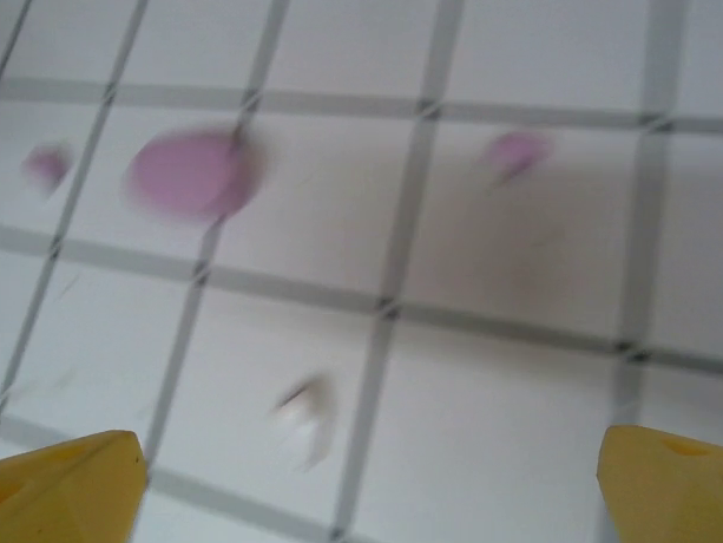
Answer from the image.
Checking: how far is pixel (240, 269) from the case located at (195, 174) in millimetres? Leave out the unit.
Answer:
51
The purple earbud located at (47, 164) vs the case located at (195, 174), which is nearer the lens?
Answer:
case
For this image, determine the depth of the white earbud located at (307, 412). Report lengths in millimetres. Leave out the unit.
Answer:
207
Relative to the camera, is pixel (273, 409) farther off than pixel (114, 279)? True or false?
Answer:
false
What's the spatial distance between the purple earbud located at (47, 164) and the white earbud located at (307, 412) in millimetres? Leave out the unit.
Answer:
227
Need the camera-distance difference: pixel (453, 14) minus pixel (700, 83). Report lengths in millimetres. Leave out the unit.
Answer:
40
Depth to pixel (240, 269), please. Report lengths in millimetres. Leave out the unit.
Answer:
234
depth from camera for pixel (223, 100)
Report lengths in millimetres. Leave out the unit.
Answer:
265
